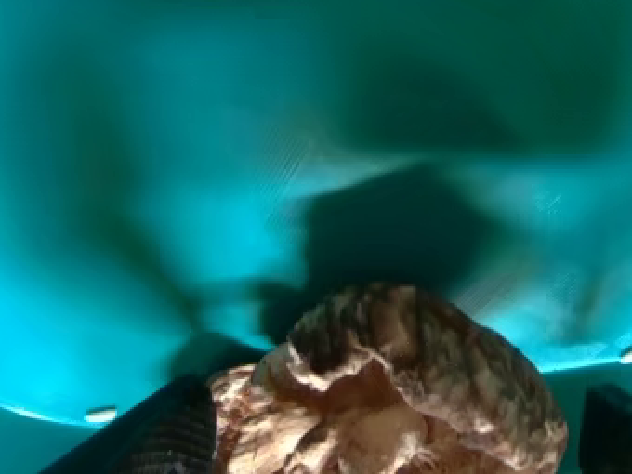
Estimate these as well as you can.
The gripper is lined up with the teal tray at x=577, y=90 once it moves 2.2 centimeters right and 5.1 centimeters up.
